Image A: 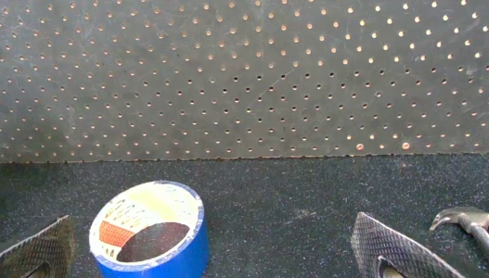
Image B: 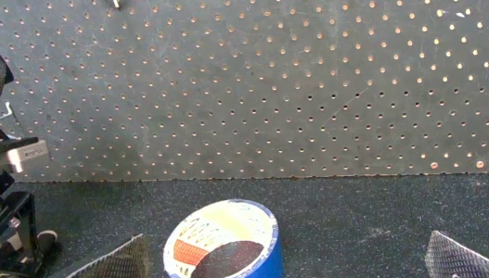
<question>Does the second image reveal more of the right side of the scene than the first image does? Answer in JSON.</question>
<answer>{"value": "no"}</answer>
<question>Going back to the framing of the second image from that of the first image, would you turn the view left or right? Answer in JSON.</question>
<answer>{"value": "left"}</answer>
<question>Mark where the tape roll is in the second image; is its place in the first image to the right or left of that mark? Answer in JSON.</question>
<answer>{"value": "left"}</answer>
